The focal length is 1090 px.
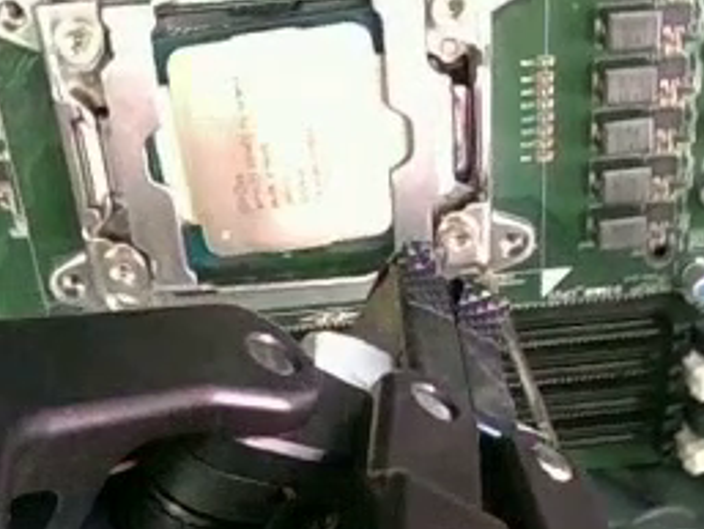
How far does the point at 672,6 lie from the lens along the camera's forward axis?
0.703 feet

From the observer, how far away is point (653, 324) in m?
0.24

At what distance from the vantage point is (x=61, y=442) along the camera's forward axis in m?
0.09

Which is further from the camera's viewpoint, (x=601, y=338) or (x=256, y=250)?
(x=601, y=338)

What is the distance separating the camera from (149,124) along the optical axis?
0.21 m

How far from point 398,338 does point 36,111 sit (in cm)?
10.9

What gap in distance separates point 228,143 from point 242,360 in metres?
0.11

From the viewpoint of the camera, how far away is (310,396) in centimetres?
11.0

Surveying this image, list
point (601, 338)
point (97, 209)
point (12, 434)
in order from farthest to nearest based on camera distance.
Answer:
point (601, 338) > point (97, 209) > point (12, 434)

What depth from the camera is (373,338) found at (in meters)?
0.15

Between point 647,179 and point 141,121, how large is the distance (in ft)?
0.33

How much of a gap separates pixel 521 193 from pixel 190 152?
69 mm

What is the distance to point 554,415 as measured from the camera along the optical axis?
250 millimetres

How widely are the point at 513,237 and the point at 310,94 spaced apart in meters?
0.06

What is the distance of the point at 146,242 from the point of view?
221mm

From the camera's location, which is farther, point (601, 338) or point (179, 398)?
point (601, 338)

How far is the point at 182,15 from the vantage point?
0.678 feet

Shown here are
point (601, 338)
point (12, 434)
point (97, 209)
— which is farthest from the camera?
point (601, 338)

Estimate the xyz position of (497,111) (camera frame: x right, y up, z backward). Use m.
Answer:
(0.029, 0.030, -0.221)

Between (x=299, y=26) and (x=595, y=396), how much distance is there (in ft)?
0.35

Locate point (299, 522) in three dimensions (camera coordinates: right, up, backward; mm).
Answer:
(-5, -26, -110)

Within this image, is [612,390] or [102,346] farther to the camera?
[612,390]

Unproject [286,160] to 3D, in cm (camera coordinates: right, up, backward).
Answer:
(-1.3, 2.0, -21.4)
